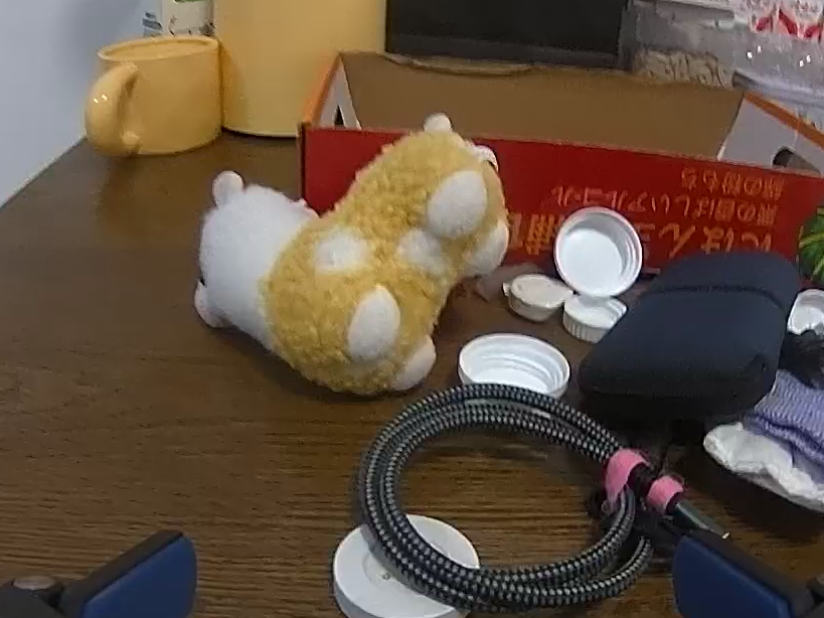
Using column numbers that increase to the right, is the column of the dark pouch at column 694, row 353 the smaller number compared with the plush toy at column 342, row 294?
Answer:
No
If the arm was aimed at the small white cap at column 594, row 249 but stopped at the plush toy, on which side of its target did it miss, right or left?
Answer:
Left
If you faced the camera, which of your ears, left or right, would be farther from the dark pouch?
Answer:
Right
